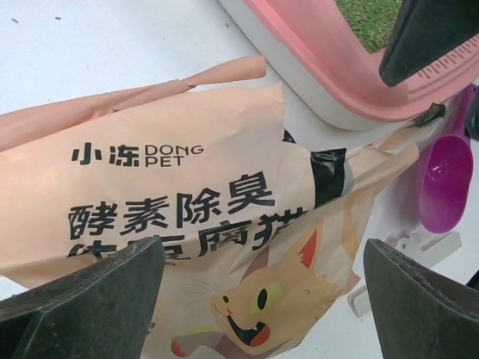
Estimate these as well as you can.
| fingertips to the bag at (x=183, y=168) | 7.3 centimeters |
| L/R of the magenta scoop w.r.t. gripper | right |
| the magenta scoop forward offset from the gripper tips along the approach axis | 21.0 centimeters |
